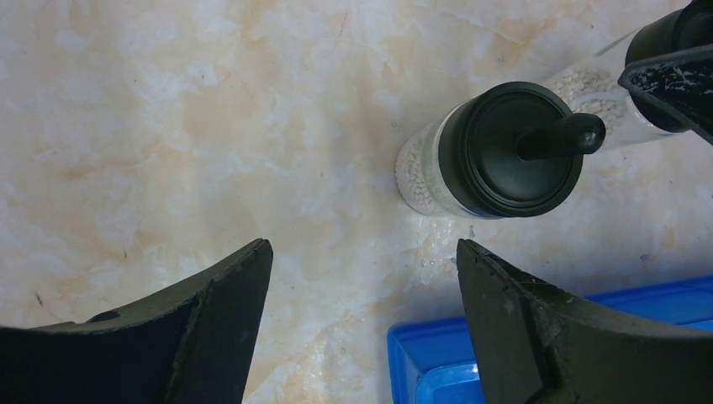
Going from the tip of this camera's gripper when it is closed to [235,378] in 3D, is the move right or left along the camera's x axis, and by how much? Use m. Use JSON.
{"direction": "left", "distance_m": 0.038}

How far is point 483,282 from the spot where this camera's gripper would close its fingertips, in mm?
51

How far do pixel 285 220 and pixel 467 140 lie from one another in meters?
0.141

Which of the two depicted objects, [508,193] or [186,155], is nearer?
[508,193]

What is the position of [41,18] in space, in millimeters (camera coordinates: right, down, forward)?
(-204, -116, 229)

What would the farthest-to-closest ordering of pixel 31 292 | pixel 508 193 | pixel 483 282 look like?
pixel 31 292, pixel 508 193, pixel 483 282

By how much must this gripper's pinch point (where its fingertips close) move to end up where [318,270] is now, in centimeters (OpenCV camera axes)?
(-3.1, 2.8, 10.5)

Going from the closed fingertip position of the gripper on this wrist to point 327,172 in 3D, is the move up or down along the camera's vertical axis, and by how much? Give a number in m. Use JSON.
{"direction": "up", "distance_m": 0.040}

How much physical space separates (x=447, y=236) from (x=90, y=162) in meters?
0.247

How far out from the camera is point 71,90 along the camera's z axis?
230mm

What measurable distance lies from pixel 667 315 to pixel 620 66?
157 mm

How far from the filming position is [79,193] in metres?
0.230

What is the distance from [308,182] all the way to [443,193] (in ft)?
0.342

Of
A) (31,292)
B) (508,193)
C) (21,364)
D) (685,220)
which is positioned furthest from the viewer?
(685,220)

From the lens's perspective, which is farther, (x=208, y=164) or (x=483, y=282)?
(x=208, y=164)

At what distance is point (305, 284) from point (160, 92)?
0.528ft

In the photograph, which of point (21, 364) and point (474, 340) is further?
point (474, 340)

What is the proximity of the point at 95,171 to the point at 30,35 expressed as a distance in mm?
93

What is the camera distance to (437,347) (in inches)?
8.45

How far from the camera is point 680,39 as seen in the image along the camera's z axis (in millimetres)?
177

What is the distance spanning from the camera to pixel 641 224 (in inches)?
11.68

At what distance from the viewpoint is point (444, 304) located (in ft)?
0.879

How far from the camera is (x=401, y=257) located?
10.37 inches

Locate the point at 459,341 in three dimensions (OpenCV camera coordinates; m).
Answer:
(0.059, 0.084, 0.219)

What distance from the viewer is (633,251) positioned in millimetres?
295

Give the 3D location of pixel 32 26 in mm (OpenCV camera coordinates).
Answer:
(-209, -111, 228)

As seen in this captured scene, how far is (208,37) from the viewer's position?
0.245 meters
